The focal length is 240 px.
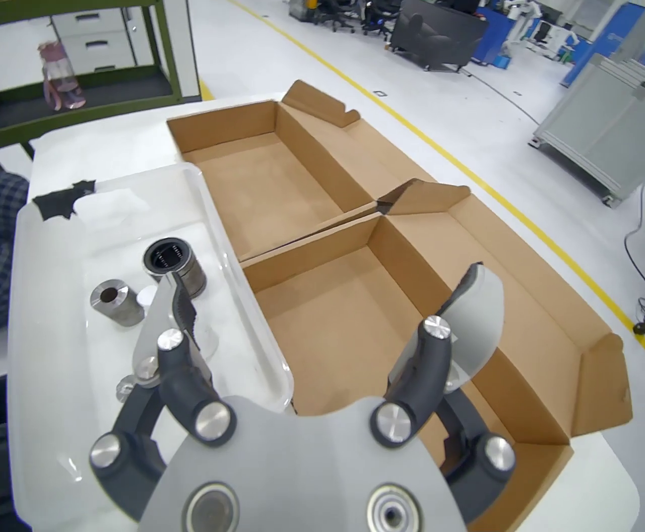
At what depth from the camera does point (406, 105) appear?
2.240 m

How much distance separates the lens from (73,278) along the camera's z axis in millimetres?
303

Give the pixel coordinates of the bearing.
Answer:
(174, 264)

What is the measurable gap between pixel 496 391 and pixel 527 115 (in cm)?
410.8

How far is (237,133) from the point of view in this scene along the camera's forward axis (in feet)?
1.589

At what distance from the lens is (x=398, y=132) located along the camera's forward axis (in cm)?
189.0

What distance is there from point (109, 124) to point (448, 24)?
153.18 inches

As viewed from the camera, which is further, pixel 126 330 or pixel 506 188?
pixel 506 188

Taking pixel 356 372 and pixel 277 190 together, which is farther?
pixel 277 190

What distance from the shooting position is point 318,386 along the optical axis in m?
0.271

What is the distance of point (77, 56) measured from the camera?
4.096 ft

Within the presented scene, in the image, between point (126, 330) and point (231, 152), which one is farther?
point (231, 152)

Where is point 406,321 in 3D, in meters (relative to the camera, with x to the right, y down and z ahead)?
(0.126, 0.089, 0.328)

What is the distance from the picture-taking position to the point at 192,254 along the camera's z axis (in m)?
0.269

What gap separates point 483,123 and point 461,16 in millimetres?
1547

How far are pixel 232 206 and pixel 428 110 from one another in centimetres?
261.8

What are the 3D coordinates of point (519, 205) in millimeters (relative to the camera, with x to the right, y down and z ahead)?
(1456, -360, 1620)

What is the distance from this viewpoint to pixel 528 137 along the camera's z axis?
2.385m
